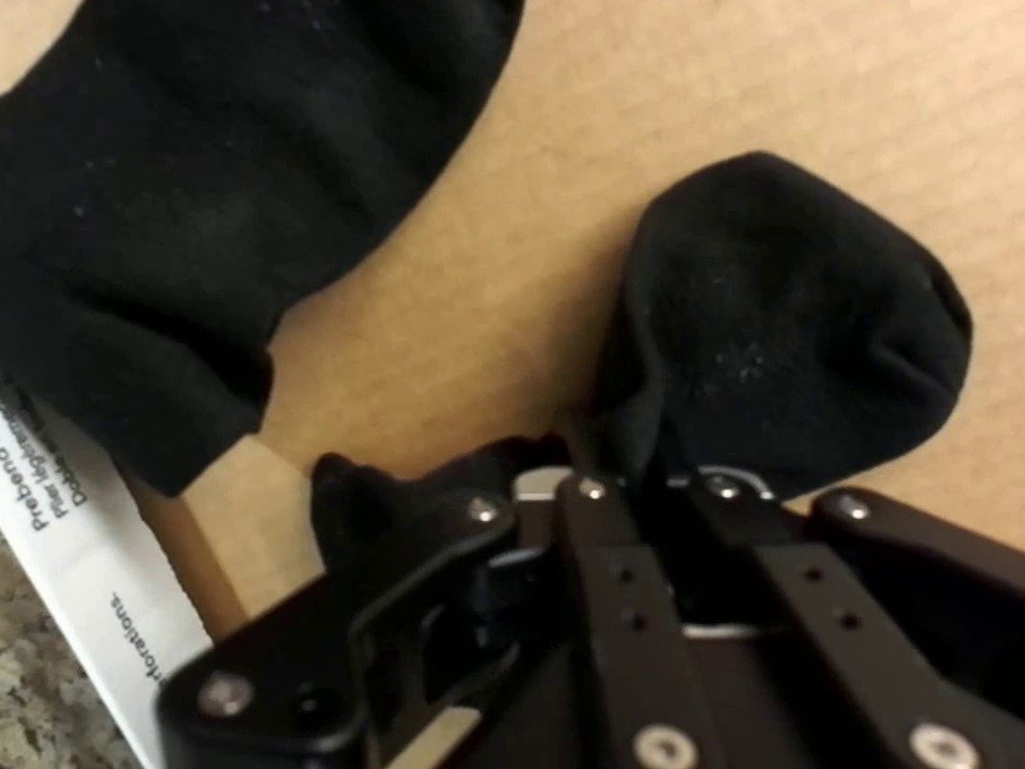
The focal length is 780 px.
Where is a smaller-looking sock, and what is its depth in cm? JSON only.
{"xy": [791, 332], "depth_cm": 15.9}
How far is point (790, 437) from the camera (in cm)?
16.3
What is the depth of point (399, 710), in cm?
10.3
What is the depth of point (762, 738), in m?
0.081
